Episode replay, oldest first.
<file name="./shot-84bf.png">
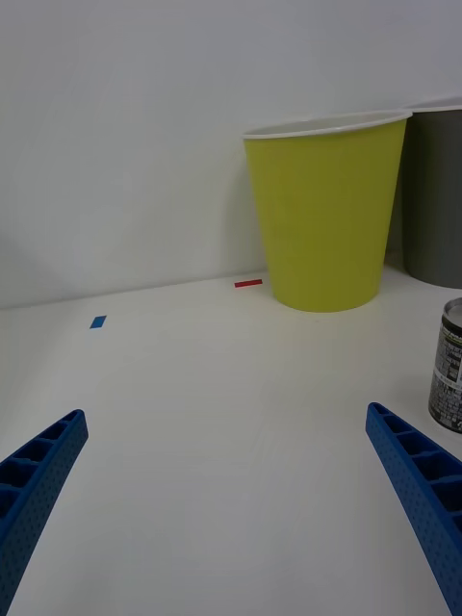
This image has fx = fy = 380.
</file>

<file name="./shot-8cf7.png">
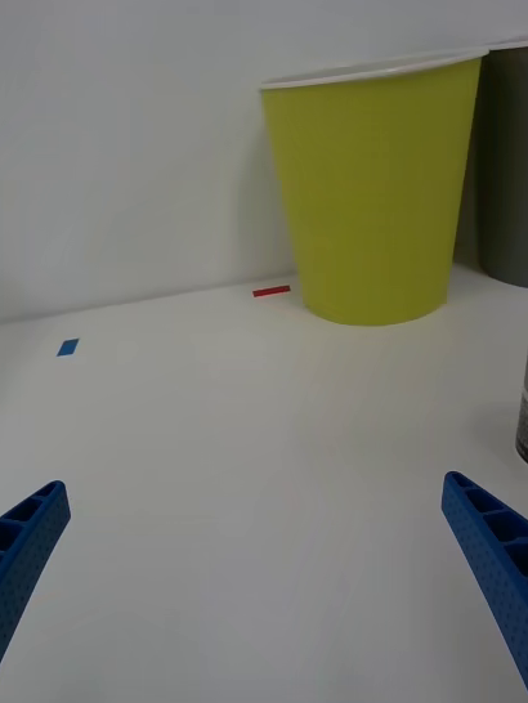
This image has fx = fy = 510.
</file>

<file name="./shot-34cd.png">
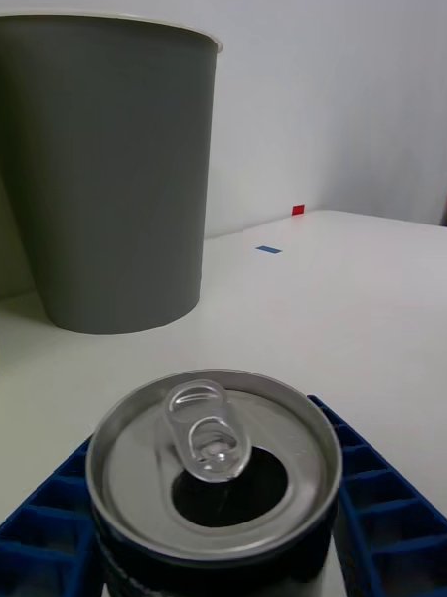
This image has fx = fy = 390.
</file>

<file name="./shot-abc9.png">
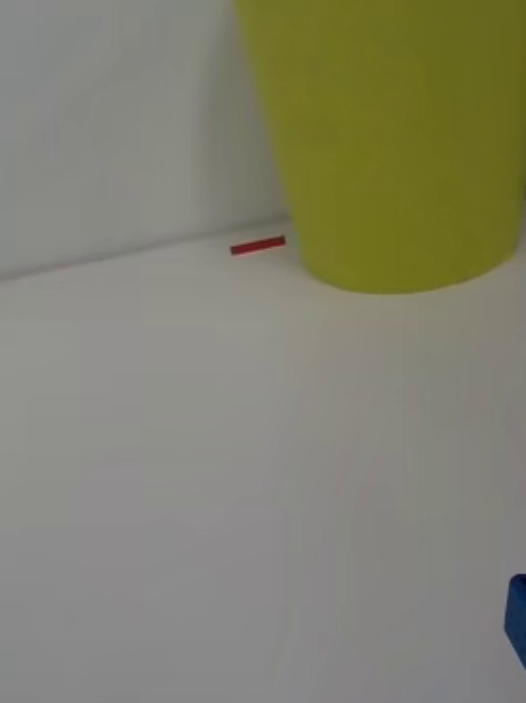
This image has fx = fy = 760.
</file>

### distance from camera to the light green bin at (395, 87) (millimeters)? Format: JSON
{"estimate_mm": 435}

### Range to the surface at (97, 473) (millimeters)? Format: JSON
{"estimate_mm": 410}

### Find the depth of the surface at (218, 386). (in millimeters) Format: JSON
{"estimate_mm": 462}

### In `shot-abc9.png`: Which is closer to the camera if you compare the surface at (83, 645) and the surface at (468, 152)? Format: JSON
{"estimate": "surface at (83, 645)"}

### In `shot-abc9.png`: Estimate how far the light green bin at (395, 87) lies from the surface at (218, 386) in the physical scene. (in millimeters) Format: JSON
{"estimate_mm": 199}

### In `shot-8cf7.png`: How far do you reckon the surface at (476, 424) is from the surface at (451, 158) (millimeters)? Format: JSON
{"estimate_mm": 232}

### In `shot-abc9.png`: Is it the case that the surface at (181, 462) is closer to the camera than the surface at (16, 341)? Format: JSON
{"estimate": true}

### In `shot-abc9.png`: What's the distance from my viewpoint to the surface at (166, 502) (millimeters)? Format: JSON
{"estimate_mm": 377}

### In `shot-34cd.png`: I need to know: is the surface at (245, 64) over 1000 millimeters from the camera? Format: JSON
{"estimate": false}

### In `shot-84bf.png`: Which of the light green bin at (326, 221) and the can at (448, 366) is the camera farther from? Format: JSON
{"estimate": "light green bin"}

